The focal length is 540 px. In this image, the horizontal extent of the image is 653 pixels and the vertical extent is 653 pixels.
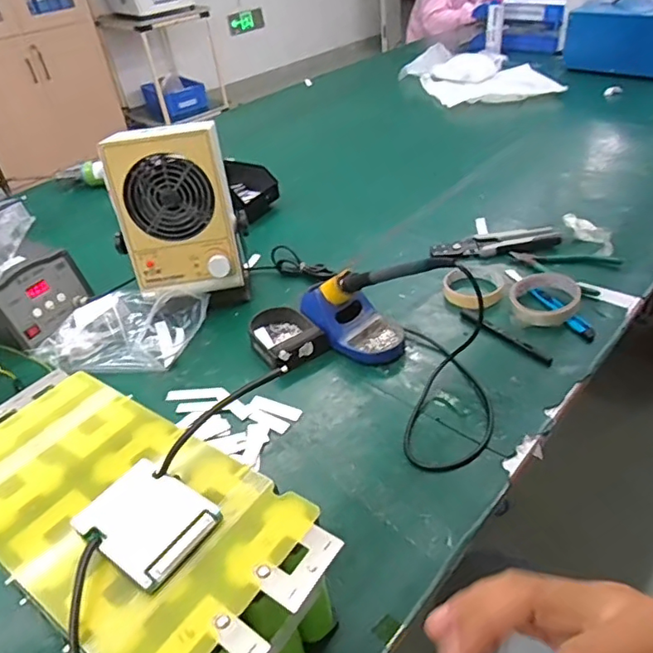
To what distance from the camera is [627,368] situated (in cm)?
152.7

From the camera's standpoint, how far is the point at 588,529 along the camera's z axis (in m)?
1.559

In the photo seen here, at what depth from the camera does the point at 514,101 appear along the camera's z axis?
1.311 m

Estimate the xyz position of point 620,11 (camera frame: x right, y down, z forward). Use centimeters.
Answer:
(74.0, -79.4, 133.0)

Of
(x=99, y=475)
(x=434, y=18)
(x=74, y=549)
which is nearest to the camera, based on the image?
(x=74, y=549)

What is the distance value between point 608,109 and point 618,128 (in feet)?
0.327

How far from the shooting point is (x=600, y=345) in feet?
2.099

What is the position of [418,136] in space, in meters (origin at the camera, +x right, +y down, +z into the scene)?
(0.222, -0.455, 1.281)

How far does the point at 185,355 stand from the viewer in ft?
2.323

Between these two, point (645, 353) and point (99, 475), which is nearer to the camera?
point (99, 475)

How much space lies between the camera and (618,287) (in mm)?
759

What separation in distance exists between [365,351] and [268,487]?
317 millimetres

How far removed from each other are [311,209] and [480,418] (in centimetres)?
76.0

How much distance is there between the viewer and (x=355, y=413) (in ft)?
1.973

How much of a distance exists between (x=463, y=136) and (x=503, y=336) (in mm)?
772

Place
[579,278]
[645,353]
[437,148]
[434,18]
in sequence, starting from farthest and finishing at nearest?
[434,18] → [645,353] → [437,148] → [579,278]

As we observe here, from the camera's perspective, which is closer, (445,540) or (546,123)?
(445,540)

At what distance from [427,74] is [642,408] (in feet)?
3.723

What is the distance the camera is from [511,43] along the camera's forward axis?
1.657 meters

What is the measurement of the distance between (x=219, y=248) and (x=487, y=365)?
1.237ft

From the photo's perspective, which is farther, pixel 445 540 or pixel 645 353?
pixel 645 353

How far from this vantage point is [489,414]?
579 millimetres

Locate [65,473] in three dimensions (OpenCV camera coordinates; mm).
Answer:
(-190, 107, 401)
